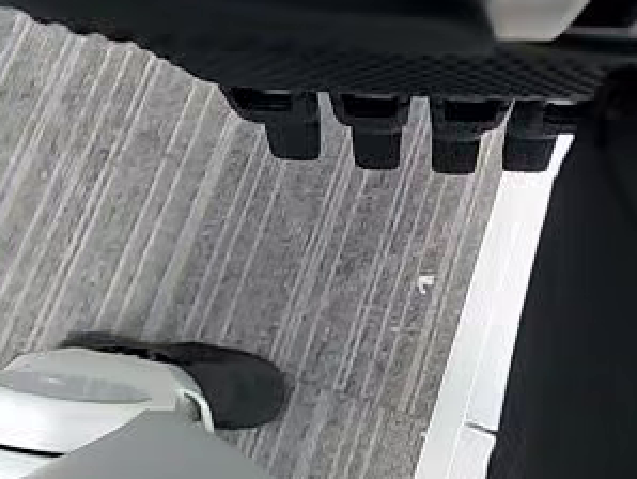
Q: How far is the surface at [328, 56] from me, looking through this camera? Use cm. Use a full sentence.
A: From the viewpoint of this photo, the surface at [328, 56] is 6.9cm away.
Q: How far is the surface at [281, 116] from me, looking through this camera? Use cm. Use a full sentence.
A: From the viewpoint of this photo, the surface at [281, 116] is 12.7cm away.
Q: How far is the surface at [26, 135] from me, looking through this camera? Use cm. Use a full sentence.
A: From the viewpoint of this photo, the surface at [26, 135] is 62.0cm away.
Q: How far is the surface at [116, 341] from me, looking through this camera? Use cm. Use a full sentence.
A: From the viewpoint of this photo, the surface at [116, 341] is 60.7cm away.
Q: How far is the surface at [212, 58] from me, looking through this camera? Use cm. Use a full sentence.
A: From the viewpoint of this photo, the surface at [212, 58] is 7.6cm away.
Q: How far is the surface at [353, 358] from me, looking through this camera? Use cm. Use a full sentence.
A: From the viewpoint of this photo, the surface at [353, 358] is 62.0cm away.
